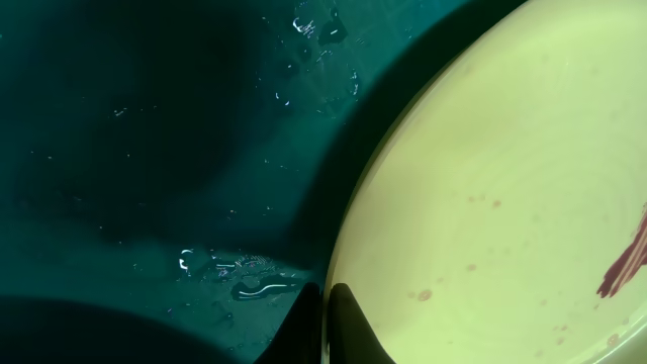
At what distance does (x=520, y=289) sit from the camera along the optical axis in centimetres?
12.2

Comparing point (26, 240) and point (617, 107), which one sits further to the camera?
point (617, 107)

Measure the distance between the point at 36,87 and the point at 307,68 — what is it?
6.1 cm

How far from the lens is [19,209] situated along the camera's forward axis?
8.0cm

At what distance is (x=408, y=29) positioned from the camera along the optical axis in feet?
0.27

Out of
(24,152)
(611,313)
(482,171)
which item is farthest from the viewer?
(611,313)

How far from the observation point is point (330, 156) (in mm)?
92

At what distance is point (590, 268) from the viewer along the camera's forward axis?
5.02 inches

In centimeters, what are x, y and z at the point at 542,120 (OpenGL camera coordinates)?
(6.6, 1.9, -9.9)

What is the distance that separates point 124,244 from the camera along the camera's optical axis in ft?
0.29

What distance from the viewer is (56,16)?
68 millimetres

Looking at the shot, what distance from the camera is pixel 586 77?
9.7cm

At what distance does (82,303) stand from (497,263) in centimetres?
13.2

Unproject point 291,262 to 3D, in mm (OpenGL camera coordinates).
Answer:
(-10, -25, -102)

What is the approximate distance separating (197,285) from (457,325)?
0.09 metres

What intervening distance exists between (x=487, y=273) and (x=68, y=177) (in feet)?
0.42

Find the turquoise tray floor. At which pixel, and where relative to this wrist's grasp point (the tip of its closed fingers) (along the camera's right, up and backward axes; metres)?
[243,278], offset (-0.024, 0.004, -0.005)
